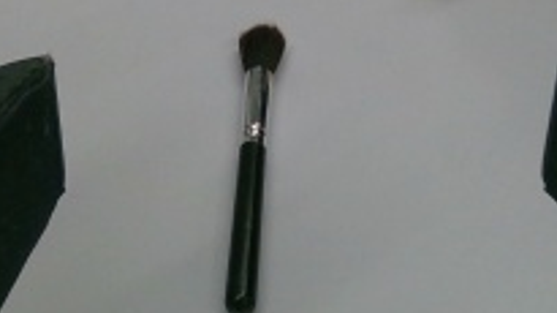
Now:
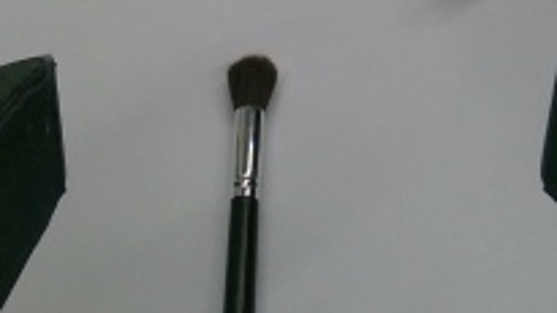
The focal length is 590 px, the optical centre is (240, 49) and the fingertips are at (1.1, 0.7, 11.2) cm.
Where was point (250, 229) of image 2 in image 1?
[257, 173]
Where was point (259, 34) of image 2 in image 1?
[268, 12]
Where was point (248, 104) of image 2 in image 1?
[258, 65]
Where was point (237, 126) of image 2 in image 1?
[247, 85]
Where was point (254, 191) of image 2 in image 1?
[262, 140]
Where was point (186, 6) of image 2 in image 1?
out of view
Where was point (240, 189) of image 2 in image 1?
[249, 137]
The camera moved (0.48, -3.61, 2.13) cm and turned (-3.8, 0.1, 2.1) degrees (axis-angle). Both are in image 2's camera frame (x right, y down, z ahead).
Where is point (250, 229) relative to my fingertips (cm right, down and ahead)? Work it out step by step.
Same point in image 1: (257, 173)
Lens distortion: small
With the camera's turn undone = (257, 173) rotated by (3.8, -0.1, -2.1) degrees = (260, 132)
Shift in y = 132 - 229 = -97 px
Pixels from centre = 132 - 49 = 83 px
Depth = (focal length × move down - pixels from centre × move ahead) / shift = (590 × (-3.61) - 83 × 2.13) / (-97) = (-2129.9 - 176.79) / (-97) = -2306.69 / (-97) = 23.8 cm
Right of the camera = (x - centre x) × depth / focal length = (250 - 240) × 23.8 / 590 = 0.4 cm
Down from the camera = (y - centre y) × depth / focal length = (229 - 49) × 23.8 / 590 = 7.3 cm
From the fingertips = (right, down, depth) - fingertips = (0.4, 7.3, 23.8) - (1.1, 0.7, 11.2) = (-0.7, 6.6, 12.6) cm
If I closed now, would that point be between the fingertips? no
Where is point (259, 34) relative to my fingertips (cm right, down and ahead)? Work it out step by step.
Same point in image 1: (268, 12)
Lens distortion: small
With the camera's turn undone = (268, 12) rotated by (3.8, -0.1, -2.1) degrees = (265, -28)
Shift in y = -28 - 34 = -62 px
Pixels from centre = -28 - 49 = -77 px
Depth = (focal length × move down - pixels from centre × move ahead) / shift = (590 × (-3.61) - (-77) × 2.13) / (-62) = (-2129.9 - (-164.01)) / (-62) = -1965.89 / (-62) = 31.7 cm
Right of the camera = (x - centre x) × depth / focal length = (259 - 240) × 31.7 / 590 = 1.0 cm
Down from the camera = (y - centre y) × depth / focal length = (34 - 49) × 31.7 / 590 = -0.8 cm
From the fingertips = (right, down, depth) - fingertips = (1.0, -0.8, 31.7) - (1.1, 0.7, 11.2) = (-0.1, -1.5, 20.5) cm
If I closed now, would that point be between the fingertips? no
